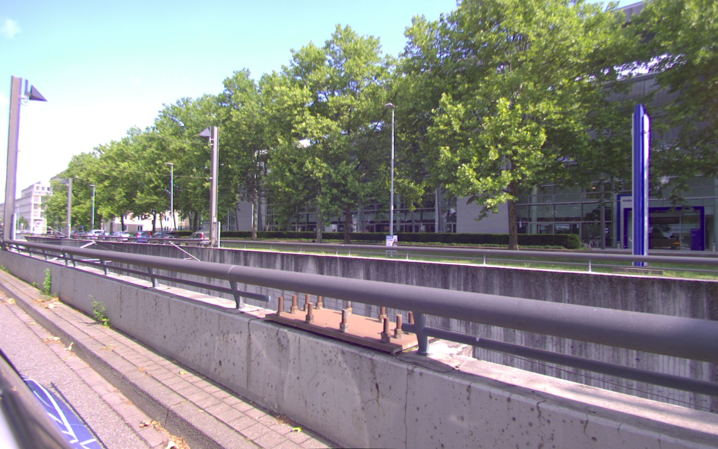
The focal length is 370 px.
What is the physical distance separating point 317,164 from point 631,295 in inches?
945

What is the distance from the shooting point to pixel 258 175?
48.1m

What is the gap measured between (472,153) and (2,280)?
1807 cm

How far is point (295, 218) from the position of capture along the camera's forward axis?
33.7m

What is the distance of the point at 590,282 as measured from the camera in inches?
317

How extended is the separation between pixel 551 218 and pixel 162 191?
4877cm

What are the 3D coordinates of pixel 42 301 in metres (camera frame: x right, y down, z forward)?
(-5.91, 1.44, 7.10)

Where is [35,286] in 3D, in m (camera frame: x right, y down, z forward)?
(-7.25, 1.40, 8.52)

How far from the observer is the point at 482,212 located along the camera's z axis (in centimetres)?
4374

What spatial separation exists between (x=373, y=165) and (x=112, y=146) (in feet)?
187

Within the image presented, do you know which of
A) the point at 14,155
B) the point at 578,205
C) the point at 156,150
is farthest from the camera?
the point at 156,150

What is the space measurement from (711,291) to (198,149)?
4340 centimetres

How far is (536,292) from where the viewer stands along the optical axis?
8.79 meters

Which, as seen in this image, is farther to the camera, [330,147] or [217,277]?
[330,147]

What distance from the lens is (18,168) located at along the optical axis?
13209mm

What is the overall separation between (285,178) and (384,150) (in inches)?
375

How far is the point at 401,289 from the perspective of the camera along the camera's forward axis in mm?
11228

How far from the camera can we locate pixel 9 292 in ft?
27.2

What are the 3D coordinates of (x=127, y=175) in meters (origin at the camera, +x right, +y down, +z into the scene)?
(-33.89, -6.96, 55.89)

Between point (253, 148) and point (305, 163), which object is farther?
point (253, 148)

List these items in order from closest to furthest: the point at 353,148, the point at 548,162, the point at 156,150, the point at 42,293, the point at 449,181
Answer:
the point at 42,293 < the point at 548,162 < the point at 449,181 < the point at 353,148 < the point at 156,150

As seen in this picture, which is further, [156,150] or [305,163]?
[156,150]

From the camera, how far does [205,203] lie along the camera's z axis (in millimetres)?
39956
